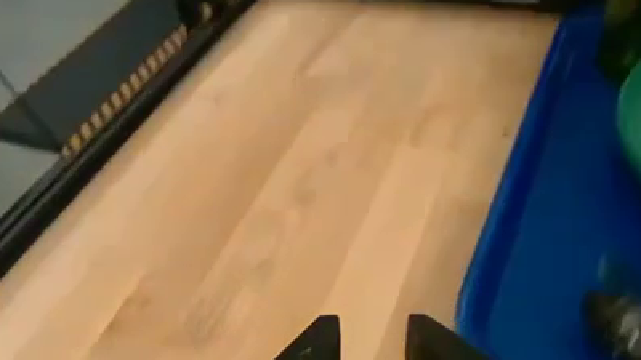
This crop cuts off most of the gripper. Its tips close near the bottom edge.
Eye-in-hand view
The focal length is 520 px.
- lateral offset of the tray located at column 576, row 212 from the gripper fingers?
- I'd say 0.174 m right.
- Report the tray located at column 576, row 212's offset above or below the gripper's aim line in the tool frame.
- It's 0.044 m down in the gripper's frame.
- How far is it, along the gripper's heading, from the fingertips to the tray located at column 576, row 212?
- Roughly 0.275 m ahead of the tips.
